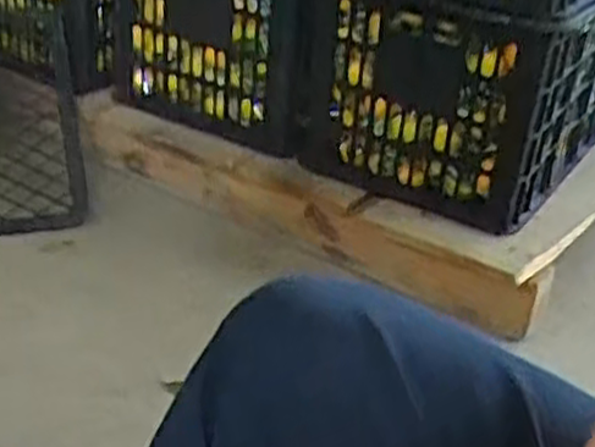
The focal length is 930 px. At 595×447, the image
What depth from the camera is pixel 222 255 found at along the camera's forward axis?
1400 mm

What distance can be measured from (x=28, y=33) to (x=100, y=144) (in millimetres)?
381

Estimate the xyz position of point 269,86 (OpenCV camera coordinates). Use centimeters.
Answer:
(-4.6, -22.5, 152.7)

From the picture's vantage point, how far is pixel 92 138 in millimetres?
1602

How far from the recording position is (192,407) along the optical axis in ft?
1.799

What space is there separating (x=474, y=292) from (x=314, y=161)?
1.265 feet

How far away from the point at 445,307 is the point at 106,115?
71.6 cm

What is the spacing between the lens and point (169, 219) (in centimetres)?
148.4

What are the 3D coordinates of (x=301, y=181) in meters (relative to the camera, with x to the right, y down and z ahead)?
(0.006, -0.066, 1.453)

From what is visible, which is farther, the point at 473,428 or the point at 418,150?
the point at 418,150

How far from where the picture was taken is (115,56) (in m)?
1.863

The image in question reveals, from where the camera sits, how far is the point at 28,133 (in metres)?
1.533

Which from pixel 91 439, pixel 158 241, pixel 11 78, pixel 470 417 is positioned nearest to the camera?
pixel 470 417

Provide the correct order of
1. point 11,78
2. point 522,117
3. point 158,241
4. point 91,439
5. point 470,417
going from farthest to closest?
1. point 11,78
2. point 158,241
3. point 522,117
4. point 91,439
5. point 470,417

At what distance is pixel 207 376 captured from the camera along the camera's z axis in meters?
0.540

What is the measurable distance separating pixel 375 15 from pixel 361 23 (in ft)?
0.083

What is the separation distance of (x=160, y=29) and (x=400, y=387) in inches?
51.99

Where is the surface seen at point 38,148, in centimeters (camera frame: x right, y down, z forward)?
(-42.1, -12.2, 152.3)

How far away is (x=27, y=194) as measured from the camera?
1.469 metres

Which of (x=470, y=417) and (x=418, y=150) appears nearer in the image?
(x=470, y=417)

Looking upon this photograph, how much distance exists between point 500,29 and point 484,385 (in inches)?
33.43

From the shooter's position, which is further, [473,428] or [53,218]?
[53,218]

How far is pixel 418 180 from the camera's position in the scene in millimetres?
1406
